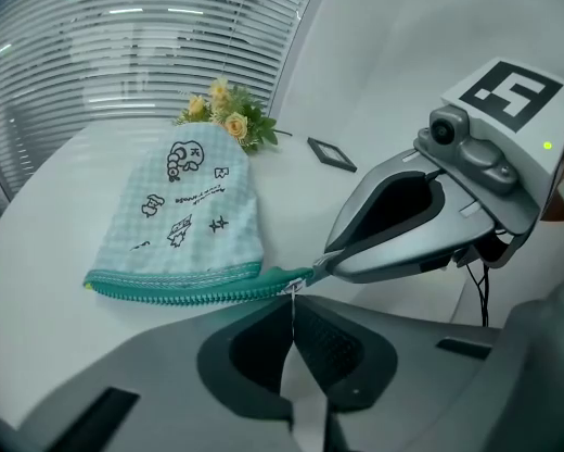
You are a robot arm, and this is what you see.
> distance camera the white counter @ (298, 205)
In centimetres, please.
24 centimetres.
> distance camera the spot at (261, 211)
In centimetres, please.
21 centimetres.
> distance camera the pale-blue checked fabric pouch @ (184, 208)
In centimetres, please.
15 centimetres.
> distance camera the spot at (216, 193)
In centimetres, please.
15 centimetres.
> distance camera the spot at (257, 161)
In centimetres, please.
29 centimetres.
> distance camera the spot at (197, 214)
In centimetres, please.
14 centimetres.
